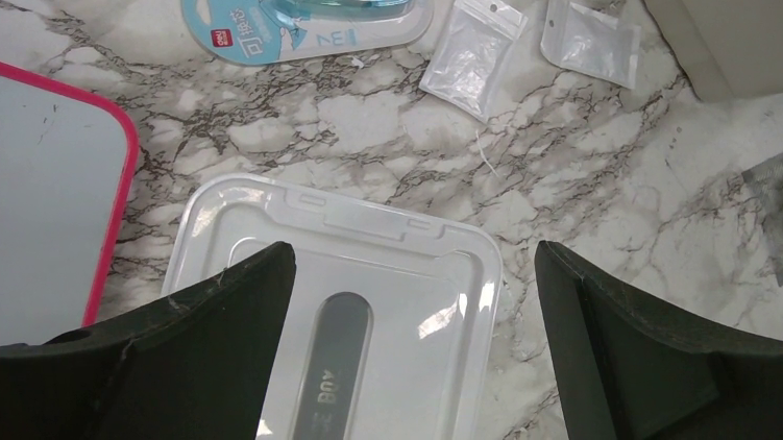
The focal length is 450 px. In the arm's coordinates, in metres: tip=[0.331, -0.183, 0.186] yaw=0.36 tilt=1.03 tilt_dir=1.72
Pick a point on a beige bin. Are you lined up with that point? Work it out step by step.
Beige bin: pixel (767, 25)
Where the gripper would land if lowered straight down: (347, 253)
Offset right in the picture ≈ 0.286 m
Offset up in the picture ≈ 0.163 m
Picture right, in the arm's axes = (cos(yaw), sin(yaw)) = (cos(0.36), sin(0.36)) = (0.936, 0.352)
Picture up, in the arm's axes = (-sin(yaw), cos(yaw)) = (-0.352, 0.936)
Move = offset right × picture right + offset up × picture up = 0.286 × (0.936, 0.352) + 0.163 × (-0.352, 0.936) = (0.210, 0.253) m
Target = tip + move = (0.331, -0.183) + (0.210, 0.253) = (0.541, 0.070) m
Length of the move = √(0.210² + 0.253²) = 0.329 m
Lined up (within 0.02 m)? 0.329 ≥ 0.02, so no
